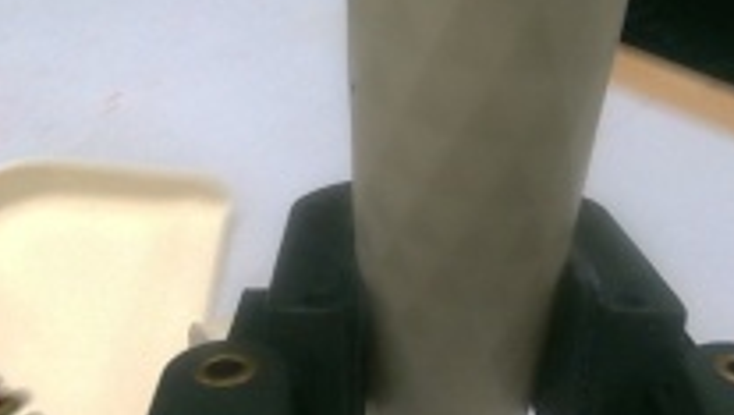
checking depth order, the spot at pixel x=23, y=125 or the spot at pixel x=579, y=23 nearer the camera? Reply in plain English. -> In this photo, of the spot at pixel x=23, y=125 and the spot at pixel x=579, y=23, the one closer to the camera is the spot at pixel x=579, y=23.
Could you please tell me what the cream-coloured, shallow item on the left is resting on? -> It is resting on a pale, whitish surface.
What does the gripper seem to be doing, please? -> Holding a greyish, cylinder-like object
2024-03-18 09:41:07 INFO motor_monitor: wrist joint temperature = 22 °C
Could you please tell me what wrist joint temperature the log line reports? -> The log line reports a wrist joint temperature of 22 °C.
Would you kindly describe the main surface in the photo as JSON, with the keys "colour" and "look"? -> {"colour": "pale bluish white", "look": "mostly plain"}
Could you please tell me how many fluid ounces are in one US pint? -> 16 US fluid ounces
